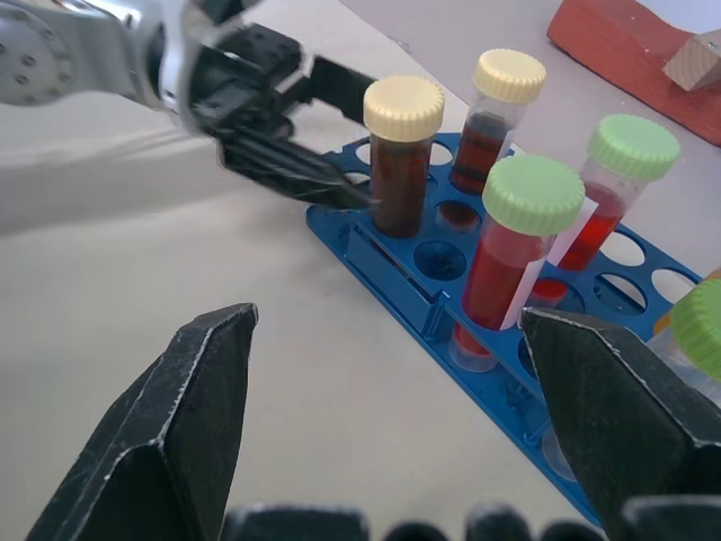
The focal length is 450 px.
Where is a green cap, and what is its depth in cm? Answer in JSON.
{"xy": [534, 194], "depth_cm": 15.3}
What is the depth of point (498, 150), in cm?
23.8
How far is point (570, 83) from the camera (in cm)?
45.7
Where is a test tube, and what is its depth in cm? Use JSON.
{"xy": [403, 106], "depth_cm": 18.7}
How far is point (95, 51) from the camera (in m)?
0.225
